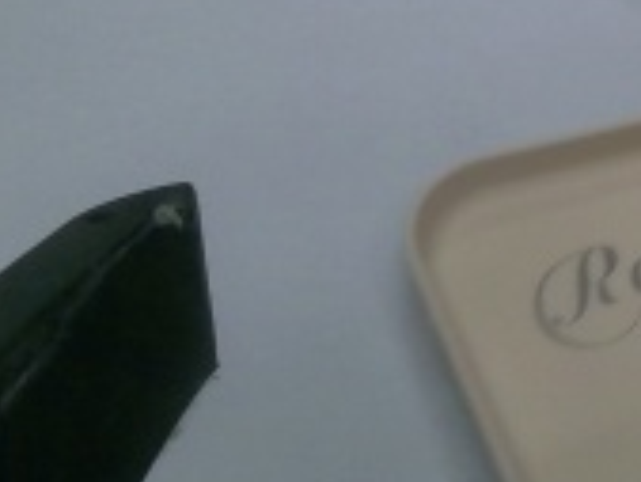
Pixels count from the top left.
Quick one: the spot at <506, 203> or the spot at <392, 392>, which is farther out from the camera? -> the spot at <506, 203>
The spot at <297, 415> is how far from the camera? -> 21.1 centimetres
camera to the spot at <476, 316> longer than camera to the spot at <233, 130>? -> no
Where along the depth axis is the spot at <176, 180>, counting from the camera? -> 27.4 centimetres
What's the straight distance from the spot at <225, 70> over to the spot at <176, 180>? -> 5.9 centimetres
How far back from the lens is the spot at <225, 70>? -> 31.3 centimetres
